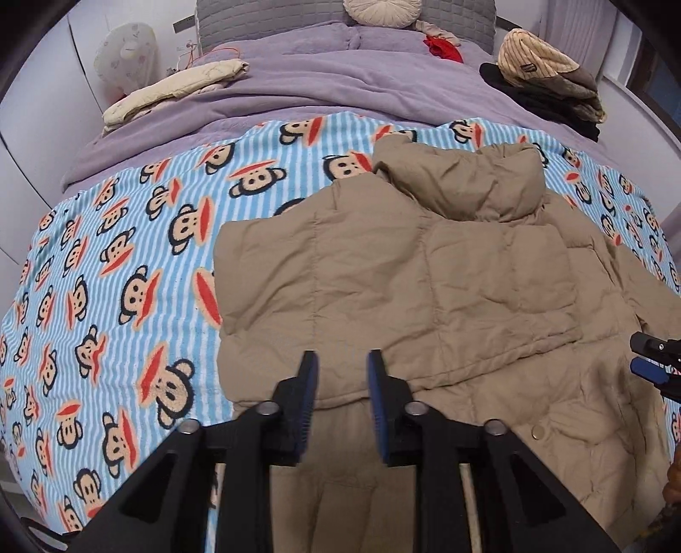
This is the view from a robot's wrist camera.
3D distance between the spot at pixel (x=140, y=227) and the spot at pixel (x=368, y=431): 39 cm
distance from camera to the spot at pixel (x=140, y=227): 30 cm
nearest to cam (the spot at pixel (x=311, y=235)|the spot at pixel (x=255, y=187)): the spot at pixel (x=311, y=235)
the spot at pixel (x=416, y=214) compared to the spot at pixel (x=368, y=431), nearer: the spot at pixel (x=368, y=431)
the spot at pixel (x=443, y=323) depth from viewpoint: 20 cm
